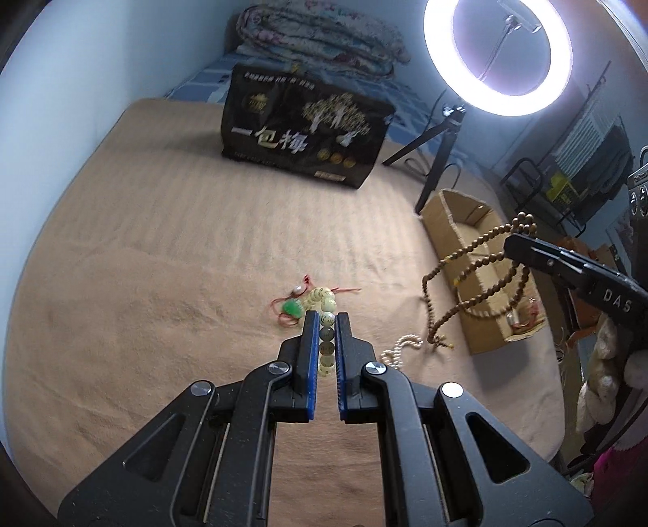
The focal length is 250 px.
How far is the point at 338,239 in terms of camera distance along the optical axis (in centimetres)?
32.0

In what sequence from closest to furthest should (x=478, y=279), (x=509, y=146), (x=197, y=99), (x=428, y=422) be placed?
(x=428, y=422) → (x=478, y=279) → (x=197, y=99) → (x=509, y=146)

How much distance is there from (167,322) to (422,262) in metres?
0.333

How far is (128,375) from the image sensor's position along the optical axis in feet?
0.513

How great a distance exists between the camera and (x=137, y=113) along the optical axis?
12.87 inches

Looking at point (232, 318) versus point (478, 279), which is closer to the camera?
point (232, 318)

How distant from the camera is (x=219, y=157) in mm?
339

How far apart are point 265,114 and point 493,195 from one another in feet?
2.203

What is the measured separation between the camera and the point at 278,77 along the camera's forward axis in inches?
10.33

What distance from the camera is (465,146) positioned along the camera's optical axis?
65.36 inches

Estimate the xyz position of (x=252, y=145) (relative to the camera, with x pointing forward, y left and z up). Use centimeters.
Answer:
(32.7, 10.5, 16.1)

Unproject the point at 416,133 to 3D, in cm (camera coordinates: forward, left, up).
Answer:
(69.2, -29.2, 39.1)

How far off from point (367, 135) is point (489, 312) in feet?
0.952

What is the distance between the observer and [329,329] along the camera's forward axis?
12.4cm

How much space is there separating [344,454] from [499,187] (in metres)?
2.134

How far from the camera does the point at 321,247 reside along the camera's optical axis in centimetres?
30.5

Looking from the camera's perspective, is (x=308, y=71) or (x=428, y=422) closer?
(x=428, y=422)
